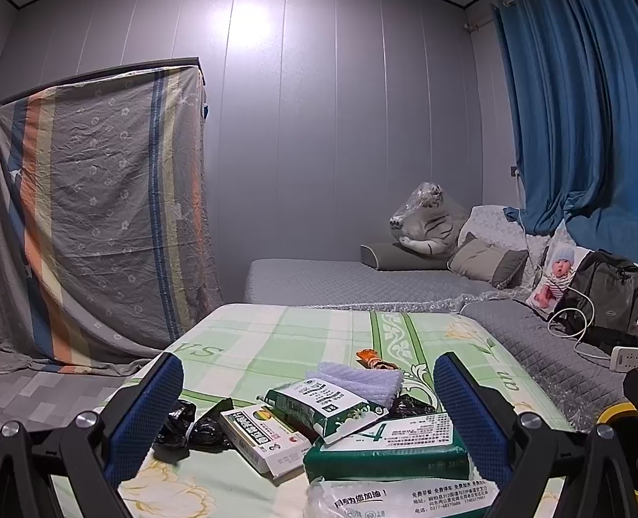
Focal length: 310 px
Query: Measure the straight-line distance from pixel <261, 215> to pixel <171, 497>. (Unit: meters)
Result: 1.95
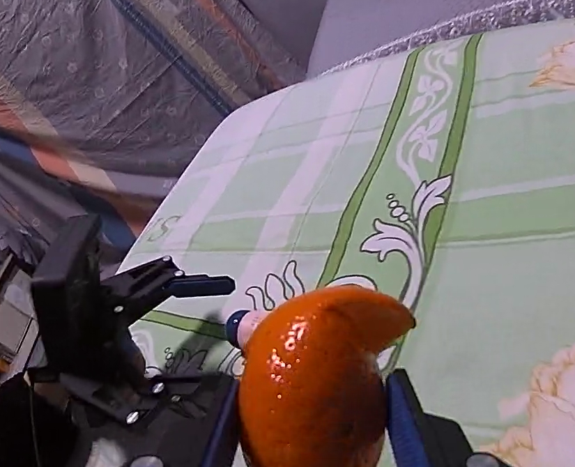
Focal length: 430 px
Query: Measure the straight-line distance from pixel <141, 280> to pixel <300, 281>. (Unit: meters)
Result: 0.14
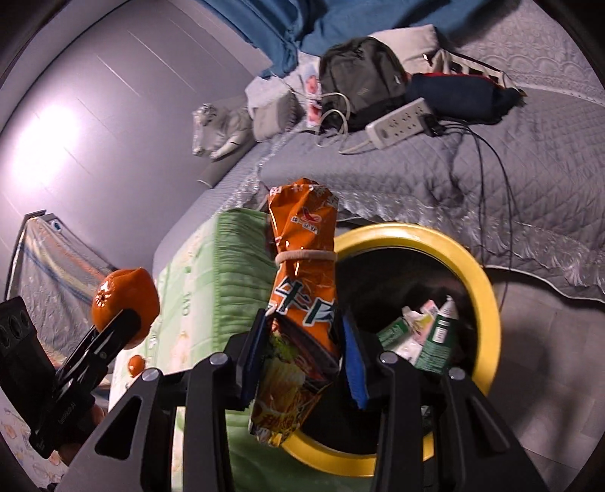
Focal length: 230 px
Query: Measure the straight-line distance from pixel <225, 380> to pixel <262, 209>. (Unit: meters)
Result: 1.23
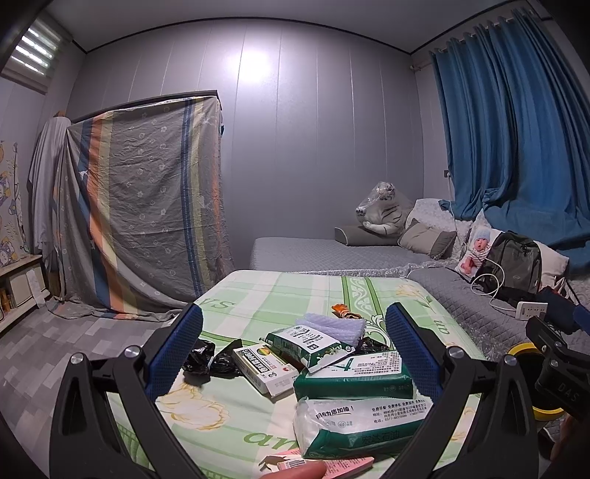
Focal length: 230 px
Query: Measure the straight-line distance from pixel <414, 342> to pixel <319, 325>. (Unit: meters)
Result: 0.38
